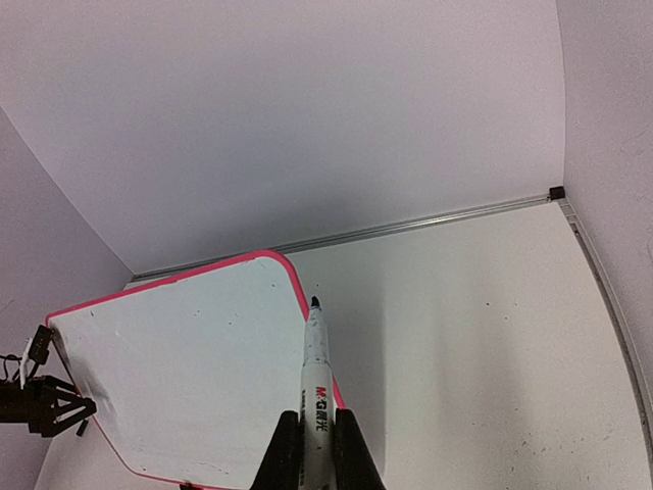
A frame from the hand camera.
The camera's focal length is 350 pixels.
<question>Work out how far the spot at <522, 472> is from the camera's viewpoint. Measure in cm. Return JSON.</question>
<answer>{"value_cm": 30}</answer>
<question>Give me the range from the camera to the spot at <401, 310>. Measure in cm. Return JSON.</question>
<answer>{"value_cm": 53}</answer>
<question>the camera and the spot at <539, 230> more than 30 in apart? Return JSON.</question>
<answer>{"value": false}</answer>
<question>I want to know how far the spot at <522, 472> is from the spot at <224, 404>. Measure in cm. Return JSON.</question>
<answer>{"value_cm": 35}</answer>
